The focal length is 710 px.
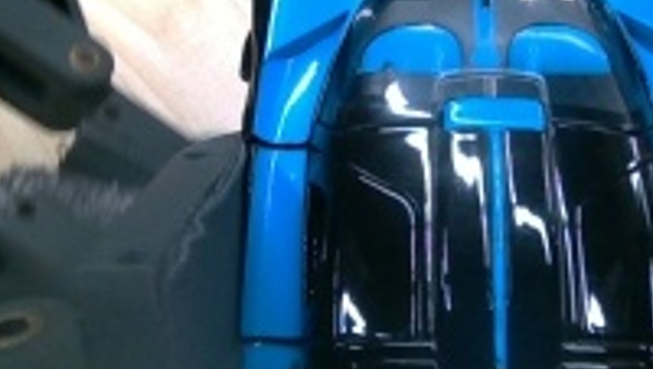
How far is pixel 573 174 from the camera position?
0.261 feet

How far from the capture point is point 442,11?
0.084 metres

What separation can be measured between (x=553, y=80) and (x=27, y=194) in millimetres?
78

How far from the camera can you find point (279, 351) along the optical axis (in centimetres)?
8.2

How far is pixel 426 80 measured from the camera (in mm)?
83

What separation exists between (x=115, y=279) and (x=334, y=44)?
38mm

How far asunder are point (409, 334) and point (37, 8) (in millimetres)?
87

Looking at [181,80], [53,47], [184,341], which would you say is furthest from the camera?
[181,80]

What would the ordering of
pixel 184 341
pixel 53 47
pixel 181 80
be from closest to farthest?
pixel 184 341 → pixel 53 47 → pixel 181 80

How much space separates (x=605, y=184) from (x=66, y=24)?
0.309 feet

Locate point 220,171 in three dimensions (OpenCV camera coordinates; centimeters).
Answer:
(-1.1, -0.2, 8.1)

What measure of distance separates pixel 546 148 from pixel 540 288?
0.016 metres

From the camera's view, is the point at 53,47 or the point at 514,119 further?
the point at 53,47

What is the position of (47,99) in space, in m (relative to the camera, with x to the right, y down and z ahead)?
(-0.048, -0.015, 0.129)

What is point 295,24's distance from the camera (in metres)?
0.086

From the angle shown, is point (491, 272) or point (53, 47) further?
point (53, 47)

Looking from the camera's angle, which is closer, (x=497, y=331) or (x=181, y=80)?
(x=497, y=331)

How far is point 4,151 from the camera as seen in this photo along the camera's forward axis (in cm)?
23.6

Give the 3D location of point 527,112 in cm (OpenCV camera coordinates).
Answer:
(2.3, -0.8, 8.0)

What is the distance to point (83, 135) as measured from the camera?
126mm

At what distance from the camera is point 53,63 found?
12.4 centimetres

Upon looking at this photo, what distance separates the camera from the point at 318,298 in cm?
8.4
